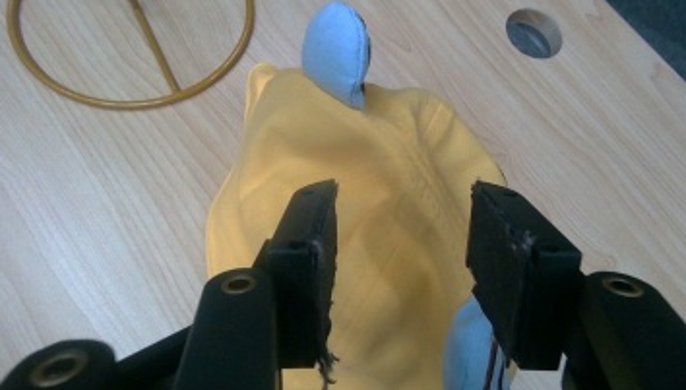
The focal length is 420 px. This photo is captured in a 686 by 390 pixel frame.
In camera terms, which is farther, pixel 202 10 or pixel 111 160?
pixel 202 10

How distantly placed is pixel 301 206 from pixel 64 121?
25.3cm

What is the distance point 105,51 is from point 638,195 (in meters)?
0.397

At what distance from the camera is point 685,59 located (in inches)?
45.84

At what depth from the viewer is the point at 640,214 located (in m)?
0.302

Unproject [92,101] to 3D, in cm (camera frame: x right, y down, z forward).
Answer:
(-16.1, -6.0, 27.7)

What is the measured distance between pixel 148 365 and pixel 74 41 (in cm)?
30.2

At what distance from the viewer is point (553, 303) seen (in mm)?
73

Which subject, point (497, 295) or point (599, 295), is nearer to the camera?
point (599, 295)

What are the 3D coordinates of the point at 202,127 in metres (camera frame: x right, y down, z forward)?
(-0.093, -0.045, 0.283)

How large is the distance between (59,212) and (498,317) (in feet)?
0.869

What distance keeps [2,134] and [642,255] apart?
1.421 ft

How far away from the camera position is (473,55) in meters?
0.328

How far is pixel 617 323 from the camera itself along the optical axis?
59 millimetres

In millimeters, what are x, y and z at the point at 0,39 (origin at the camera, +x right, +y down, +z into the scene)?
(-224, -102, 286)

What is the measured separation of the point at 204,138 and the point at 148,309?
0.110 metres

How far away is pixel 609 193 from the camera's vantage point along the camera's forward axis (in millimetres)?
304

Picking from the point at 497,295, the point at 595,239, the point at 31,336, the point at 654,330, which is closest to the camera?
the point at 654,330

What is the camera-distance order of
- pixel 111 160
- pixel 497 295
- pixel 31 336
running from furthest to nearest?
pixel 111 160
pixel 31 336
pixel 497 295

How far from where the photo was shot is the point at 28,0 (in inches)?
11.71

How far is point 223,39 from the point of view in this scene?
306mm

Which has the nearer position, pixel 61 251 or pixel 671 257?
pixel 61 251

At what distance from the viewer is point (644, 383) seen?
0.049 m
